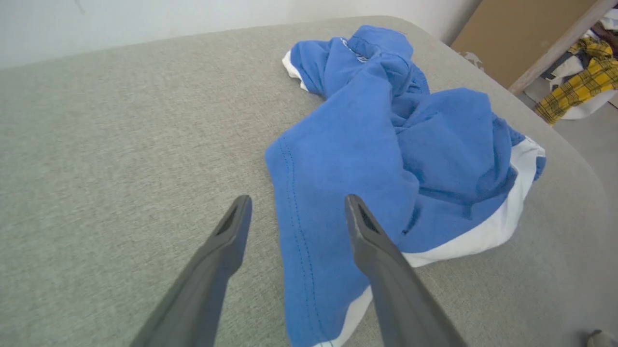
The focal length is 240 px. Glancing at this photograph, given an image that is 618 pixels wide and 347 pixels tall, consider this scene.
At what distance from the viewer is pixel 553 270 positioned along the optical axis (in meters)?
0.205

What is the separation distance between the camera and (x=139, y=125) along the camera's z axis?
182 mm

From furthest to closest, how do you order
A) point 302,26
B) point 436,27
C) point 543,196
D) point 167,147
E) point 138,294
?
1. point 436,27
2. point 302,26
3. point 543,196
4. point 167,147
5. point 138,294

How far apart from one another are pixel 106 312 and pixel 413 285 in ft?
0.490

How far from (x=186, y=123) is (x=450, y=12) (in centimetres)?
92.0

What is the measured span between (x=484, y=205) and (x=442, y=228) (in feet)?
0.160

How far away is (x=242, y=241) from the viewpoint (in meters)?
0.085

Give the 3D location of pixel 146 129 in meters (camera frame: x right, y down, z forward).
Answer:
(-0.126, -0.044, 0.181)

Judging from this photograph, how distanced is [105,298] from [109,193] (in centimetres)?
6.5

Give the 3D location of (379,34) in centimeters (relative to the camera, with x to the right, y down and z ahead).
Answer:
(6.9, -14.8, 22.8)

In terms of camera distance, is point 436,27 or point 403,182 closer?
point 403,182

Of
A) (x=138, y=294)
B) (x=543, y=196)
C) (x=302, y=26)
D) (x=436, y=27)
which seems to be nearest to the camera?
(x=138, y=294)

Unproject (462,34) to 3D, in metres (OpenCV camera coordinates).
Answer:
(0.542, -0.532, 0.803)

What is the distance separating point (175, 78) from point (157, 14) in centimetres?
23.7

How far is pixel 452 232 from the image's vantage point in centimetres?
16.0

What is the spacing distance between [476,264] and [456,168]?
0.079 metres

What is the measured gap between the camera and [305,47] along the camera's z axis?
234 mm

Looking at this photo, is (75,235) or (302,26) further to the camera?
(302,26)

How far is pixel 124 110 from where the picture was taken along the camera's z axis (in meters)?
0.189

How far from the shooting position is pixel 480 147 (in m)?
0.195

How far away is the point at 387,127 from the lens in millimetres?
154

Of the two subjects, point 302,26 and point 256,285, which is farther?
point 302,26

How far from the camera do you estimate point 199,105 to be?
20.5 cm
